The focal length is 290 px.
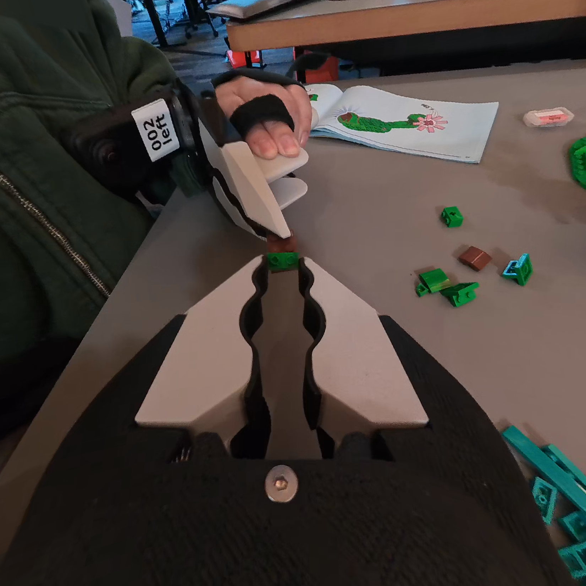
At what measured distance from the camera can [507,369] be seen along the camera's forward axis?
173 millimetres

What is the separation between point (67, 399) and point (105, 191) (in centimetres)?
15.9

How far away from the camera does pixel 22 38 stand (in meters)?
0.18

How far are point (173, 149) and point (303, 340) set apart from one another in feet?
0.66

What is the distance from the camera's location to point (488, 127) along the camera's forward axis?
1.032ft

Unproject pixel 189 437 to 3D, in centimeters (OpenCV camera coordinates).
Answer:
(-2.3, 3.1, 6.3)

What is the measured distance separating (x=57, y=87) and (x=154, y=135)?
6.9 centimetres

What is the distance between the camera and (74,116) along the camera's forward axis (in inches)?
8.04

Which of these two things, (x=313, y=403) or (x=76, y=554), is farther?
(x=313, y=403)

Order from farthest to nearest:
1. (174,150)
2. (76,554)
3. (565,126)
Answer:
(565,126), (174,150), (76,554)

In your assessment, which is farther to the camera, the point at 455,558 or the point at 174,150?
the point at 174,150

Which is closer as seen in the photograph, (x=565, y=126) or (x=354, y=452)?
(x=354, y=452)

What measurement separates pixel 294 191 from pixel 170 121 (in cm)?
12.4

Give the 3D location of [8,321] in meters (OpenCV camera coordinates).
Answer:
(-0.198, 0.020, 0.193)

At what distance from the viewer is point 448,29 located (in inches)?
14.94

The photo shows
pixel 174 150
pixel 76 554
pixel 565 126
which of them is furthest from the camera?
pixel 565 126

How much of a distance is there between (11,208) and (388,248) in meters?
0.26

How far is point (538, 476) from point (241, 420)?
158mm

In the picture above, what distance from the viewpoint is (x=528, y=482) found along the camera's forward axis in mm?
142

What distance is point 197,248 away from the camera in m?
0.26

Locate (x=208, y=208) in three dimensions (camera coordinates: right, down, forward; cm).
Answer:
(-8.8, -8.7, 28.9)

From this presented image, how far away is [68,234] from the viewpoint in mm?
203

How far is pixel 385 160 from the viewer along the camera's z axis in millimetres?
304
